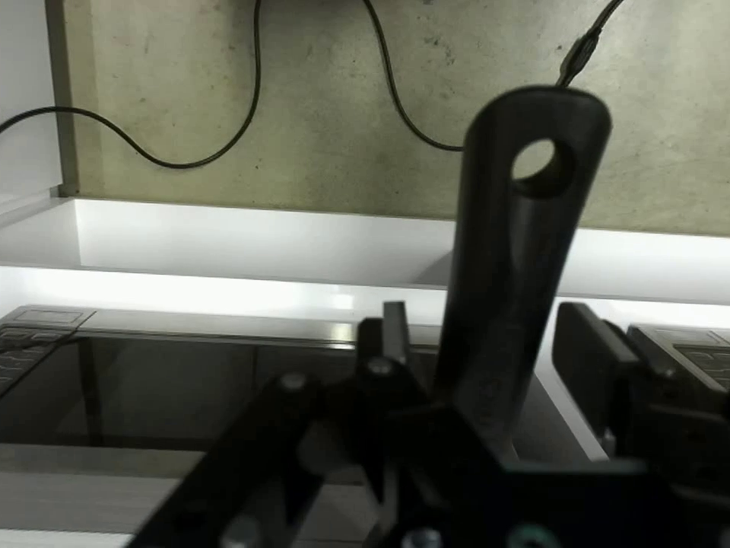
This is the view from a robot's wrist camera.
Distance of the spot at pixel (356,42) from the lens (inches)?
Roughly 40.9 in from the viewpoint.

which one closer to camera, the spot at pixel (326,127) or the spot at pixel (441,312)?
the spot at pixel (441,312)

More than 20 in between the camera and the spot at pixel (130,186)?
yes

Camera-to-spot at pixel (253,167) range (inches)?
Approximately 43.9 in.

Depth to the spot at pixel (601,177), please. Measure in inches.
It's roughly 43.7 in from the lens.

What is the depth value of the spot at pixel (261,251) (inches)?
About 41.7 in from the camera.

